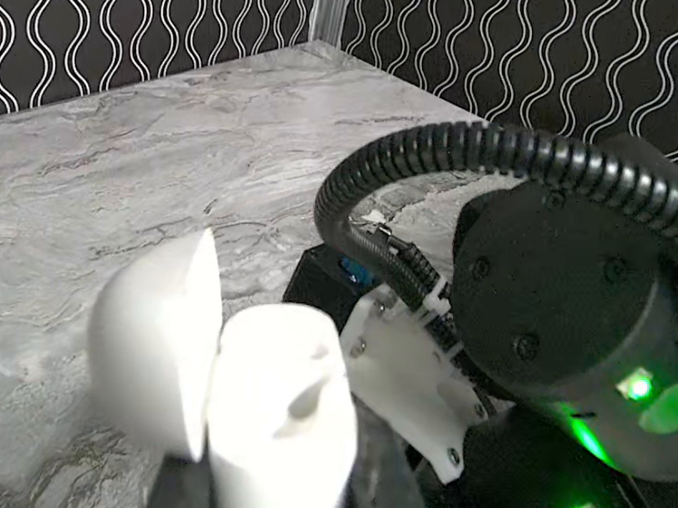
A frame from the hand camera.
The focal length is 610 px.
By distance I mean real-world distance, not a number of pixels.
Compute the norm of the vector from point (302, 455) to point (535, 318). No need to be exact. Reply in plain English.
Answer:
The estimated distance from point (535, 318) to point (302, 455) is 98 mm.
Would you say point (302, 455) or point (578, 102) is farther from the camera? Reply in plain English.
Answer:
Of the two, point (302, 455) and point (578, 102), the farther is point (578, 102).
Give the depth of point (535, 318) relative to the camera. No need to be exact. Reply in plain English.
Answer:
From the viewpoint of this photo, point (535, 318) is 165 mm away.
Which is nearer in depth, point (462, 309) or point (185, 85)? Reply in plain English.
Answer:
In the comparison between point (462, 309) and point (185, 85), the closer to the camera is point (462, 309).
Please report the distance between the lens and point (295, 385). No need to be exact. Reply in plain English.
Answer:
The estimated depth of point (295, 385) from the camera is 89 mm.
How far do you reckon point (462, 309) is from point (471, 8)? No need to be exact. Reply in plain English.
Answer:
The actual distance between point (462, 309) and point (471, 8) is close to 685 mm.
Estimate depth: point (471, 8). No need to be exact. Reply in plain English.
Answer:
Point (471, 8) has a depth from the camera of 773 mm.
